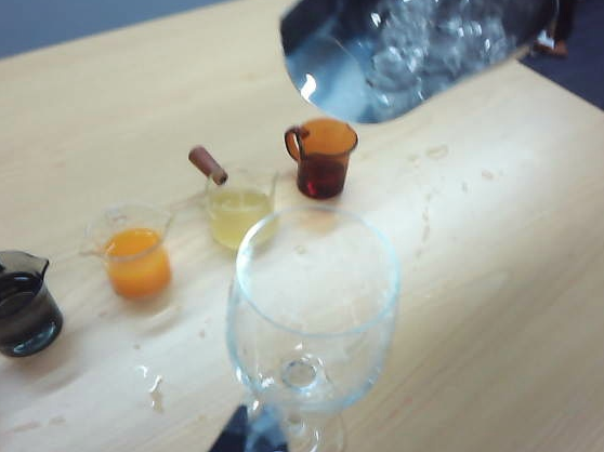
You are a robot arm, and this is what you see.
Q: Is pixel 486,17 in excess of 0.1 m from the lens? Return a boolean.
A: true
